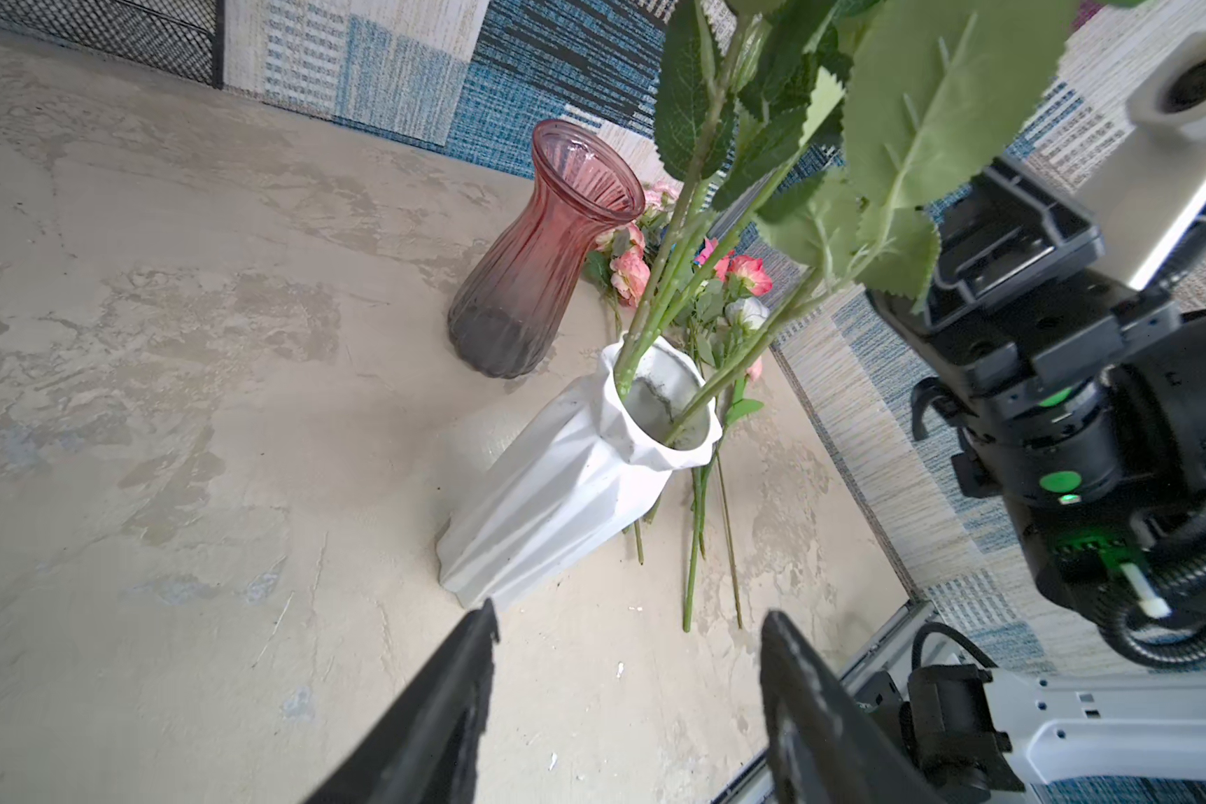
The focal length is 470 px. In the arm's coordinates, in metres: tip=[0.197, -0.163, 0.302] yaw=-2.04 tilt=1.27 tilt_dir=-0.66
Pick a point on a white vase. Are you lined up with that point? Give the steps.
White vase: pixel (577, 478)
Going straight down, the gripper lands at: (353, 775)
Gap right in the picture ≈ 0.033 m
Gap up in the picture ≈ 0.093 m
Picture right, in the arm's axes = (cos(yaw), sin(yaw)) = (cos(-2.04), sin(-2.04)) = (-0.452, -0.892)
Picture up, in the arm's axes = (-sin(yaw), cos(yaw)) = (0.892, -0.452)
Move = gap right × picture right + gap up × picture up = 0.033 × (-0.452, -0.892) + 0.093 × (0.892, -0.452) = (0.068, -0.071) m
New position = tip + move = (0.197, -0.163) + (0.068, -0.071) = (0.265, -0.234) m
Distance to move = √(0.068² + (-0.071)²) = 0.098 m
Lined up (within 0.02 m)? 0.098 ≥ 0.02, so no
